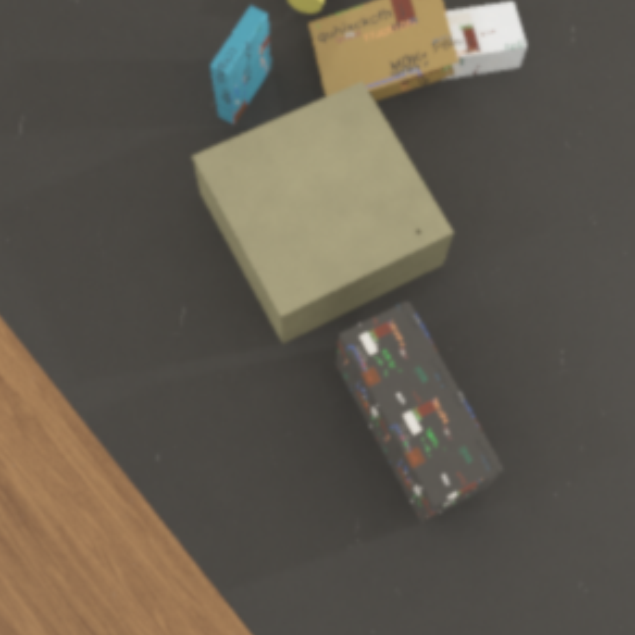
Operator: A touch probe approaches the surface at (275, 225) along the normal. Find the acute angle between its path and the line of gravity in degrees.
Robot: 0 deg
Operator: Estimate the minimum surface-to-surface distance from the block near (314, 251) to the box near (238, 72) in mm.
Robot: 45 mm
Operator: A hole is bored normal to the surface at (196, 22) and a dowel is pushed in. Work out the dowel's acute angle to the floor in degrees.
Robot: 90 deg
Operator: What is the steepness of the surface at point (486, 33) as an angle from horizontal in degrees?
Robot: 0 deg
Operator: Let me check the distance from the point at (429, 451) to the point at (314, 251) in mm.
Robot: 177 mm
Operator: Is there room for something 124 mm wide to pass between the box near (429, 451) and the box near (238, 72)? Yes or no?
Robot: yes
